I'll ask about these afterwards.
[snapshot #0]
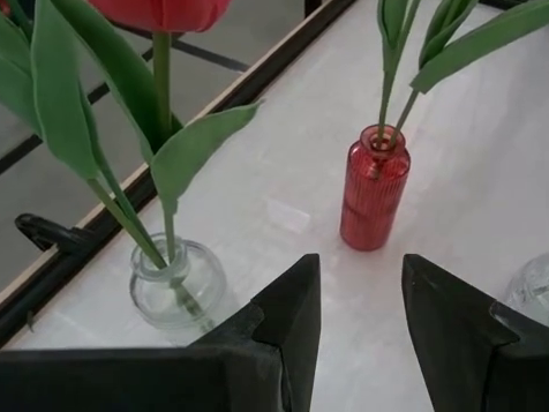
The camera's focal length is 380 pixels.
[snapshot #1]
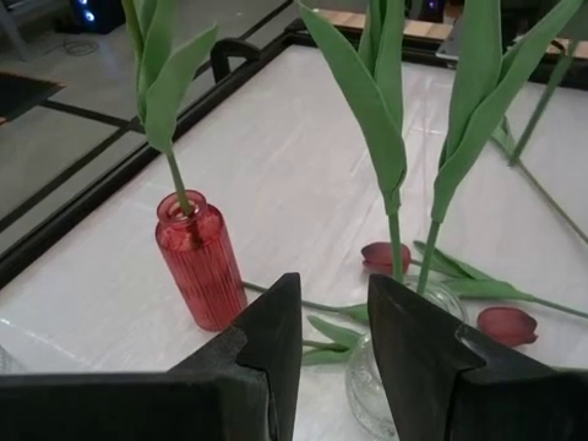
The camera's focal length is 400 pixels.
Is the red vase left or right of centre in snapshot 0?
right
